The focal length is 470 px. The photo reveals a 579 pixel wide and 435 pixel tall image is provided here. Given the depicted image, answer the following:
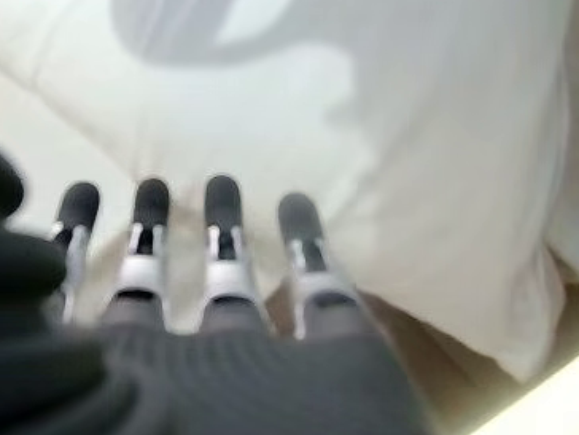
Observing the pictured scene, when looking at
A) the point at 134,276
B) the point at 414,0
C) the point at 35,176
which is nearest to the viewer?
the point at 134,276

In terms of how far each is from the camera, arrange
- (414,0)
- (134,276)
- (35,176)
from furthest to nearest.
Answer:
(35,176) > (414,0) > (134,276)

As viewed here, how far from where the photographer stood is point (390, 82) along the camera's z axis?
0.825 feet

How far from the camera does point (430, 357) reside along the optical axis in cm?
37.7

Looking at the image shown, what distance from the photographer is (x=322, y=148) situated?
0.863ft

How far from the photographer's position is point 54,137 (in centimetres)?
38.0

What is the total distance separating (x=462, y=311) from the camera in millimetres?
317

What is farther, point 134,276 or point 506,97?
point 506,97

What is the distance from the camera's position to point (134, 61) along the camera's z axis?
271mm

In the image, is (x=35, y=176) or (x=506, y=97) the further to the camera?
(x=35, y=176)

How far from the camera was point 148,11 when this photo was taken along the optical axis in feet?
0.873

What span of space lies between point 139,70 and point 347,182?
138 millimetres

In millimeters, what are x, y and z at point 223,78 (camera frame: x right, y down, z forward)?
(-35, -77, 260)

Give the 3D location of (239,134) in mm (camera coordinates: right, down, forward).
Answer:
(-27, -46, 267)

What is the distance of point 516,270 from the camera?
304mm

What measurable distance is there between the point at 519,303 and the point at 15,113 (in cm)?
42.3

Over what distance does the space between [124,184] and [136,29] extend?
122mm

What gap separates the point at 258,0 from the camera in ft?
0.825

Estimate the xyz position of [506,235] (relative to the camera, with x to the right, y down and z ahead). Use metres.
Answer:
(0.109, 0.007, 0.291)

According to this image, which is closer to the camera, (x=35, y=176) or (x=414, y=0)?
(x=414, y=0)

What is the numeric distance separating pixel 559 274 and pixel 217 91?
0.232 m

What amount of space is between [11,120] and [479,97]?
38.9cm

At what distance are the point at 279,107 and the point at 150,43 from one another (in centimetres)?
8.8
